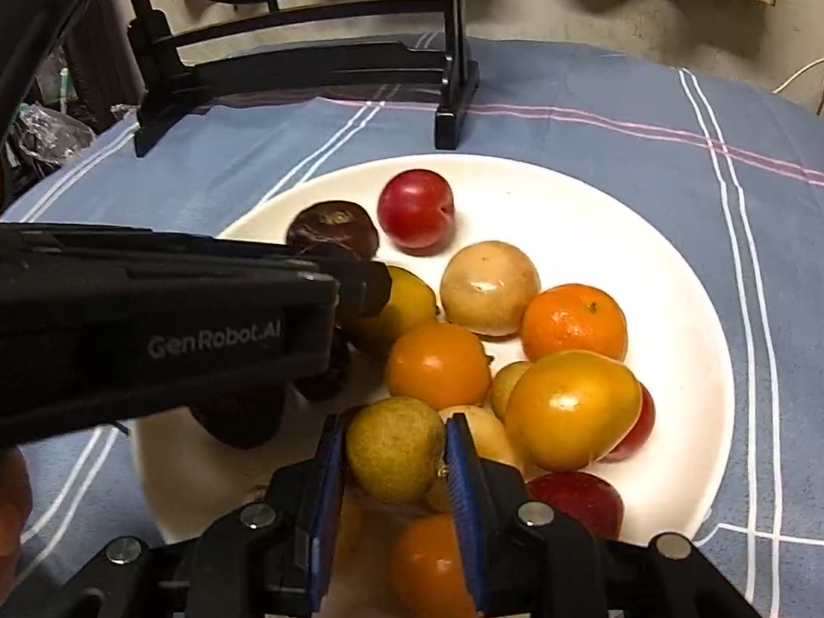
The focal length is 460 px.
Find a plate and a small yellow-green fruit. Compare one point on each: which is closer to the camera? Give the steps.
Plate: pixel (666, 273), depth ~ 18.6 cm
Small yellow-green fruit: pixel (394, 448), depth ~ 11.1 cm
Depths: 11.1 < 18.6
Answer: small yellow-green fruit
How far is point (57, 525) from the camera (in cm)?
16.5
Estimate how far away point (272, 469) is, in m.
0.175
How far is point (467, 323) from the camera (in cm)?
19.5
